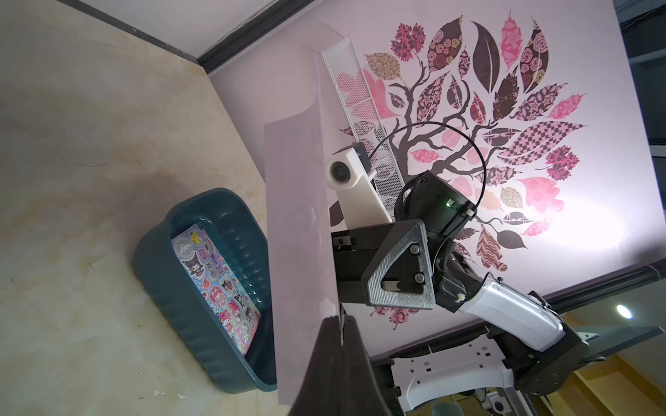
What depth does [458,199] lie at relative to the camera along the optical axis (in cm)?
26.8

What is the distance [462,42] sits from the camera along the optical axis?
595 millimetres

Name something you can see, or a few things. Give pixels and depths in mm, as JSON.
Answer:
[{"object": "teal storage box", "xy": [180, 288], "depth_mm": 235}]

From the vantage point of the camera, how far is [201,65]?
0.62m

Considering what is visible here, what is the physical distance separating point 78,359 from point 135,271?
0.08 m

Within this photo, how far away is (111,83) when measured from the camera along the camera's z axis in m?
0.32

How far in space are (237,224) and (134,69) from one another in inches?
11.19

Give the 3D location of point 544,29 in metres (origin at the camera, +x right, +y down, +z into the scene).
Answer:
(0.518, -0.393, 0.573)

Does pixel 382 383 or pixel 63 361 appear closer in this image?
pixel 63 361

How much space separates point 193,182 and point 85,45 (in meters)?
0.21

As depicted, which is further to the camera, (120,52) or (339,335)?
(120,52)

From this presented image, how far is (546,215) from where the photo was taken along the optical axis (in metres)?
0.67

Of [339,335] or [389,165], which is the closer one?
[339,335]

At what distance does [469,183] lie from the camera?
0.67 meters

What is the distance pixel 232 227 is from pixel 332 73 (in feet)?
1.49

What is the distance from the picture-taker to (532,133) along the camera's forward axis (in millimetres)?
628

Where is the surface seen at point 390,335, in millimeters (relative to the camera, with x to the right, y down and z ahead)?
(190, 440, 807)

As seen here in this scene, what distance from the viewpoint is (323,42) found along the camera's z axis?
2.040 ft
